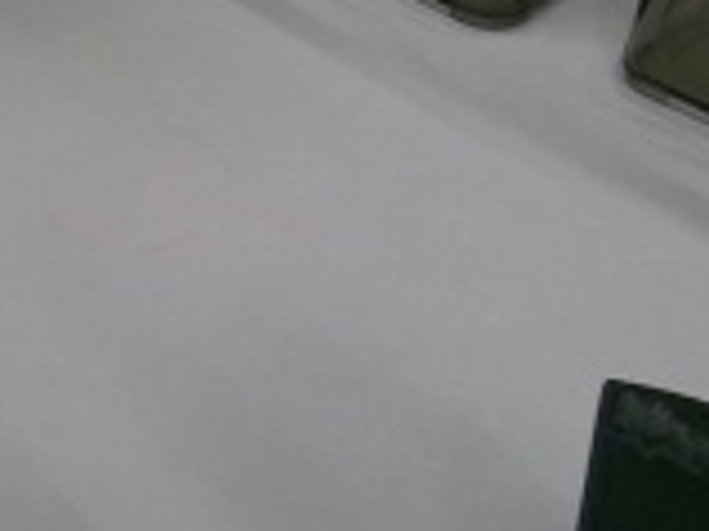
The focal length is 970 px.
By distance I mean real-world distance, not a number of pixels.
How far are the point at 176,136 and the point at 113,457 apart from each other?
82mm

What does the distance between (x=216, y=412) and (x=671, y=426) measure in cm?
8.3

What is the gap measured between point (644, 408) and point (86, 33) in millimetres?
181

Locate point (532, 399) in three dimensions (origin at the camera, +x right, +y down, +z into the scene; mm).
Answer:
(27, 22, 164)

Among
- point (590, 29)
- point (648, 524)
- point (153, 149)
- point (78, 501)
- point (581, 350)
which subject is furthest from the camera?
point (590, 29)

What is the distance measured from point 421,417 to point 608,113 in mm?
89

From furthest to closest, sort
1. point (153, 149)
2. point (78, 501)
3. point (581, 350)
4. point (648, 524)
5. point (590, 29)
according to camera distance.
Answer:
point (590, 29) > point (153, 149) > point (581, 350) > point (78, 501) > point (648, 524)

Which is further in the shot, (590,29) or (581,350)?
(590,29)

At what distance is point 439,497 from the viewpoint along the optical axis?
149 mm

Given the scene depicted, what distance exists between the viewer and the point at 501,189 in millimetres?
200

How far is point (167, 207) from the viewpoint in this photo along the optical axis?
0.192 meters

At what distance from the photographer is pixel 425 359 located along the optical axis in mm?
169

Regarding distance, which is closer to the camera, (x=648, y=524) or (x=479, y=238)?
(x=648, y=524)

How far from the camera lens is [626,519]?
96 millimetres

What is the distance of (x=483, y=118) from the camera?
21.6cm

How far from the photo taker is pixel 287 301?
6.93 inches

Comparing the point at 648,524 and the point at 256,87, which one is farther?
the point at 256,87

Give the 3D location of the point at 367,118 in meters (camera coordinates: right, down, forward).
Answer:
(0.002, -0.031, 0.215)

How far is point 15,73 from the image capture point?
222 mm

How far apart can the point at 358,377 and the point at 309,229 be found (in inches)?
1.45

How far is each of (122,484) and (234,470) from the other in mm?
18

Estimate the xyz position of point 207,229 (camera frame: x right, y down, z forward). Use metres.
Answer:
(-0.029, -0.007, 0.188)

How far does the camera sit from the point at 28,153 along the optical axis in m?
0.201
